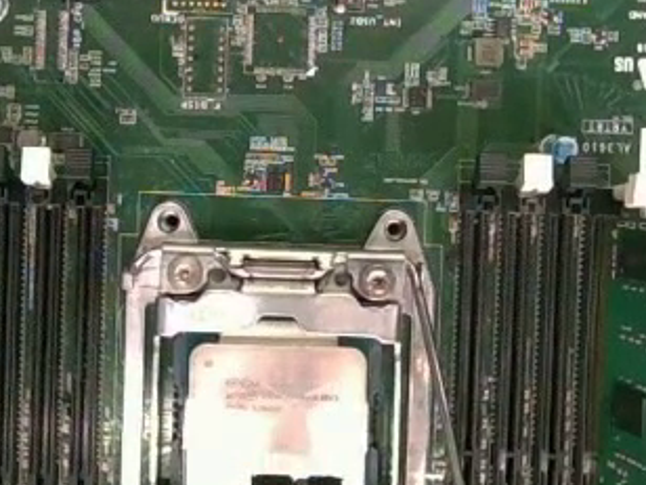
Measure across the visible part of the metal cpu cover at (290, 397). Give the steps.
Actual size ≈ 7.5 cm
Edges: (124, 394), (430, 401)
Size in the image = √((430 - 124)² + (401 - 394)²) = 306 px
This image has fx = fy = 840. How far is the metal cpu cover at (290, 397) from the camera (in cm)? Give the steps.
Distance = focal length · actual size / size in the image = 840 · 7.5 / 306 = 20.6 cm
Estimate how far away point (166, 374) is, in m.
0.203
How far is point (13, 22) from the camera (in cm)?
20.8
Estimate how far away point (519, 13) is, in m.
0.205
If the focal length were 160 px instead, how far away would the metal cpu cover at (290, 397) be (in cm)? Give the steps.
Distance = focal length · actual size / size in the image = 160 · 7.5 / 306 = 3.9 cm
